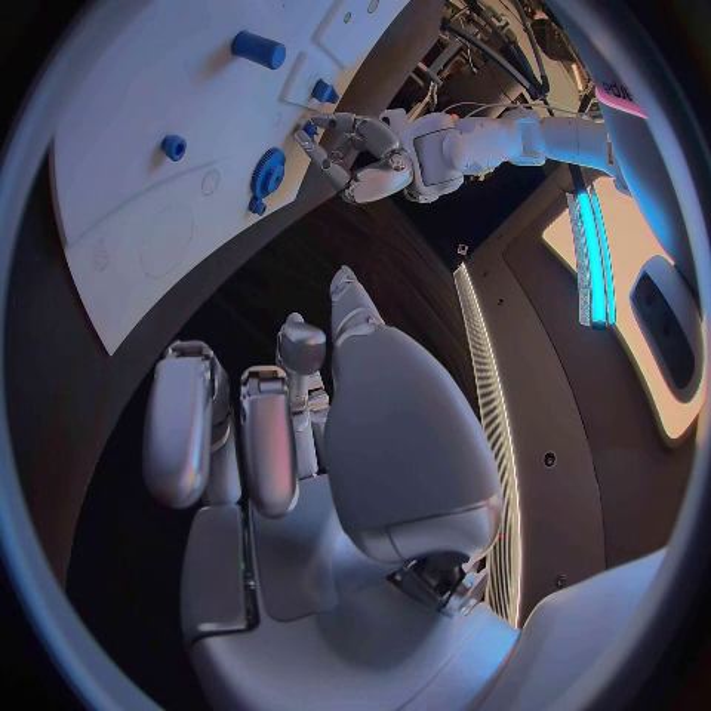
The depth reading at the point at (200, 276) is 0.8 ft.
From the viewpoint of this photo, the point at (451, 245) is 9.0 ft away.
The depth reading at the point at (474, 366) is 6.7 ft.
